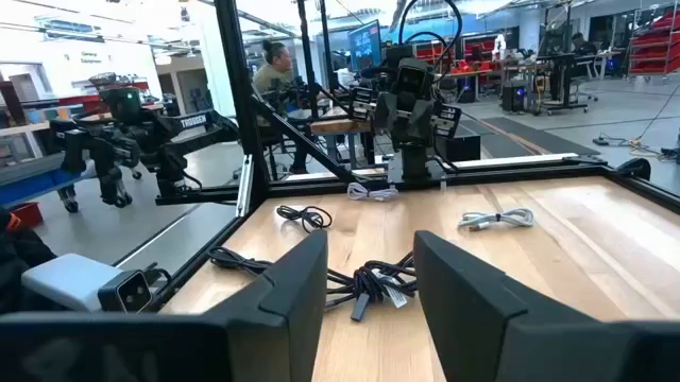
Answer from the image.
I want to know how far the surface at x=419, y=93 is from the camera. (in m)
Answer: about 0.60 m
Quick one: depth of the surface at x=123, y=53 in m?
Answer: about 4.26 m
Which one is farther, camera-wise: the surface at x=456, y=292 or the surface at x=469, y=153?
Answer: the surface at x=469, y=153
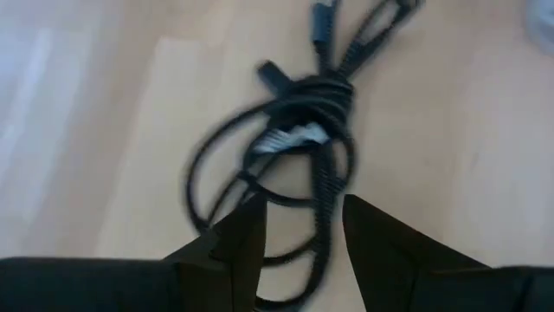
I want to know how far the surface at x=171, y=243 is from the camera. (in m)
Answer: about 0.16 m
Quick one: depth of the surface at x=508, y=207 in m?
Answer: about 0.14 m
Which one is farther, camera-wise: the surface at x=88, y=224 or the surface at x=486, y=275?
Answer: the surface at x=88, y=224
